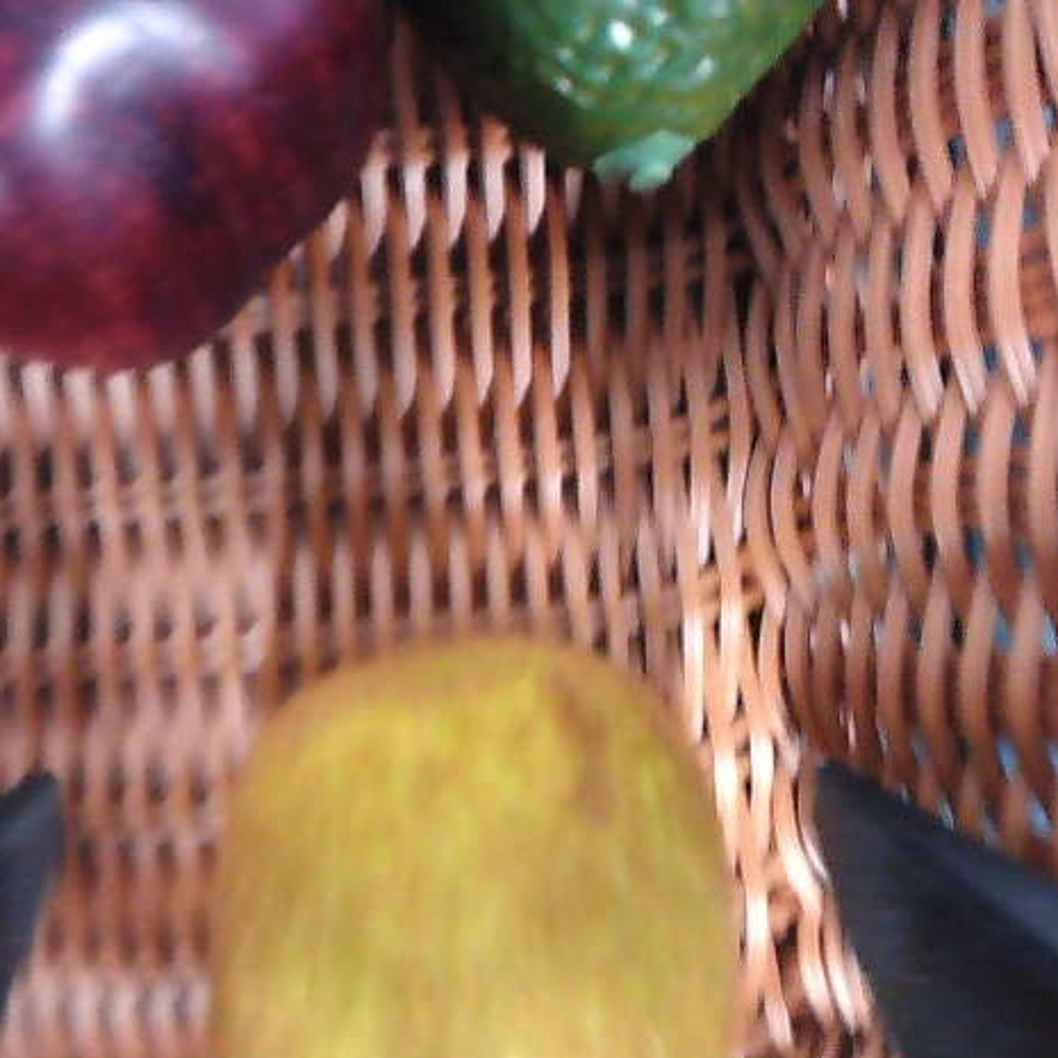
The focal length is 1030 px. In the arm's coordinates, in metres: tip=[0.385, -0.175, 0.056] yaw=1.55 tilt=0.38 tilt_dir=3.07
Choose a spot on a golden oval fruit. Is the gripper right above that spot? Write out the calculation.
Golden oval fruit: at (469, 874)
Spot straight below the gripper: (448, 795)
Error right in the picture: about 0.001 m
Error up in the picture: about -0.001 m
Picture right, in the arm's axes = (cos(yaw), sin(yaw)) = (cos(1.55), sin(1.55)) = (0.021, 1.000)
Picture up, in the arm's axes = (-sin(yaw), cos(yaw)) = (-1.000, 0.021)
Move = error right * picture right + error up * picture up = 0.001 * (0.021, 1.000) + (-0.001) * (-1.000, 0.021) = (0.001, 0.001) m
Goal = tip + move = (0.385, -0.175) + (0.001, 0.001) = (0.386, -0.174) m
Length of the move = sqrt(0.001^2 + 0.001^2) = 0.001 m
Lined up (within 0.02 m)? 0.001 < 0.02, so yes
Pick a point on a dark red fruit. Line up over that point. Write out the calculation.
Dark red fruit: at (39, 162)
Spot straight below the gripper: (448, 795)
Error right in the picture: about -0.034 m
Error up in the picture: about 0.061 m
Picture right, in the arm's axes = (cos(yaw), sin(yaw)) = (cos(1.55), sin(1.55)) = (0.021, 1.000)
Picture up, in the arm's axes = (-sin(yaw), cos(yaw)) = (-1.000, 0.021)
Move = error right * picture right + error up * picture up = -0.034 * (0.021, 1.000) + 0.061 * (-1.000, 0.021) = (-0.062, -0.033) m
Goal = tip + move = (0.385, -0.175) + (-0.062, -0.033) = (0.323, -0.208) m
Length of the move = sqrt((-0.062)^2 + (-0.033)^2) = 0.070 m
Lined up already (within 0.02 m)? 0.070 >= 0.02, so no
